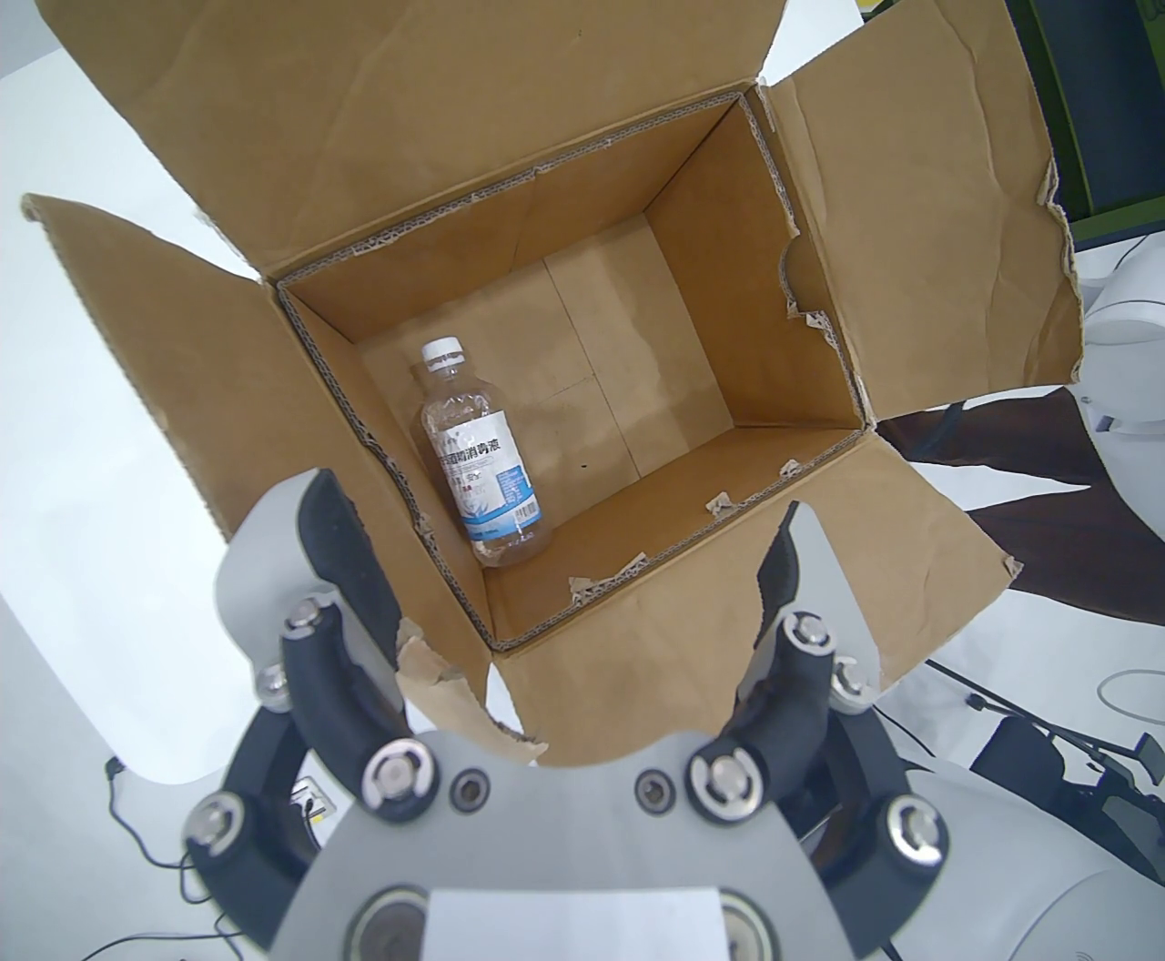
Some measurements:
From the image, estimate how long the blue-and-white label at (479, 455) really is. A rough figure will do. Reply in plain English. close to 9 cm
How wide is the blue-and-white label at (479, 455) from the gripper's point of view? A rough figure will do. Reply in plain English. About 6 cm across.
